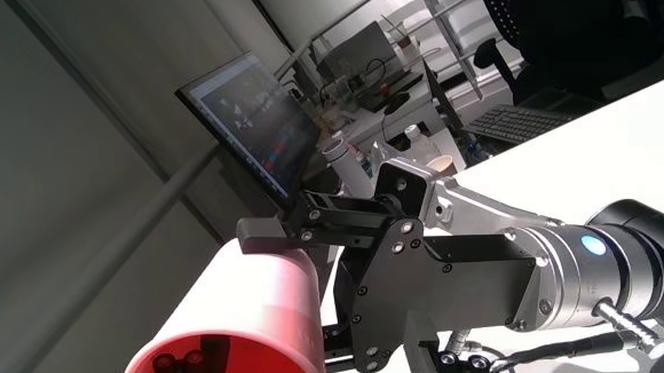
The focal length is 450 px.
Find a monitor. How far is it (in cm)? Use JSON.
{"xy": [257, 134], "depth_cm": 117.7}
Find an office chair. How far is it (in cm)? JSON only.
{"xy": [555, 9], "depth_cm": 167.0}
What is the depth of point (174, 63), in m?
1.764
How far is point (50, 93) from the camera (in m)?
1.176
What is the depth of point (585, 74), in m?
1.585
